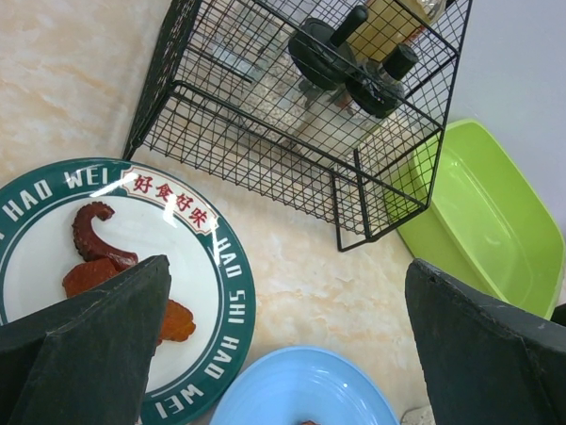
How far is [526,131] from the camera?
28.46 inches

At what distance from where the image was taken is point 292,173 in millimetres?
469

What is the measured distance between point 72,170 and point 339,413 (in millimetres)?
289

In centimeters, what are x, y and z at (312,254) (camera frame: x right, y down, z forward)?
(3.1, 4.5, 42.9)

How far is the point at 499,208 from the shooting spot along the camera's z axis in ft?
2.446

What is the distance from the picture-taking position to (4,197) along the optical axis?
0.257 meters

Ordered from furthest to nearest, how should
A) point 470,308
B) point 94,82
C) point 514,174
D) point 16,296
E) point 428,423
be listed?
point 514,174 > point 428,423 > point 94,82 > point 16,296 > point 470,308

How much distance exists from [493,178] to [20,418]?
2.643ft

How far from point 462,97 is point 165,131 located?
0.534 metres

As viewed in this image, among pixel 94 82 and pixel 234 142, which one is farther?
pixel 234 142

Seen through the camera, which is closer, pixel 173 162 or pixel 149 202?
pixel 149 202

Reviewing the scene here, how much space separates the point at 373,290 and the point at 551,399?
401 millimetres

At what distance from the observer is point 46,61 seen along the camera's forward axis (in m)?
0.351

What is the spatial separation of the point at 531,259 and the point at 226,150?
568 millimetres

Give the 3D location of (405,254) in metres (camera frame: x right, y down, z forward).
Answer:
(0.160, 0.055, 0.531)

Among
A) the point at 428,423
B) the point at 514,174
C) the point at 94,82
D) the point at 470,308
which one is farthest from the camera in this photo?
the point at 514,174

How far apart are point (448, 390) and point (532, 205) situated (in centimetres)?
73.2

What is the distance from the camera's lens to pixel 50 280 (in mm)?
266

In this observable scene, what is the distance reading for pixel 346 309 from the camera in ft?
1.377

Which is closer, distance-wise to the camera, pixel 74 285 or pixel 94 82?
pixel 74 285

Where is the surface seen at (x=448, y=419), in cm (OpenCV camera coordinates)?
(4.5, 5.6, 10.8)

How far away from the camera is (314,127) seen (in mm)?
416

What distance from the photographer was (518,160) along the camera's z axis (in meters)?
0.774
